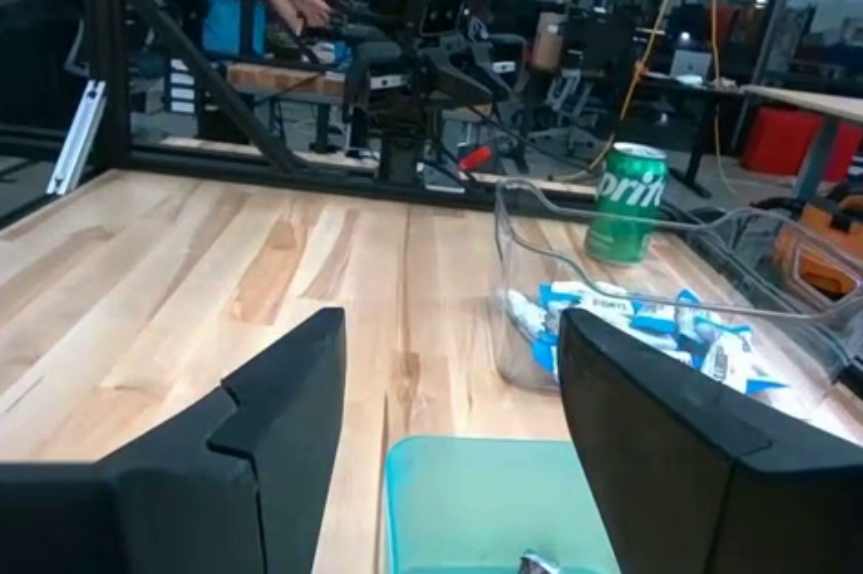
Input: Measure how far the teal bin at column 489, row 498 sits above or below the gripper's centerline in the wrist view.
Output: 0.145 m down
Input: How much reach is still needed along the approach axis to get level with the teal bin at column 489, row 498?
Output: 0.113 m
Input: gripper has to go left to reach the teal bin at column 489, row 498? True or false?
Output: false
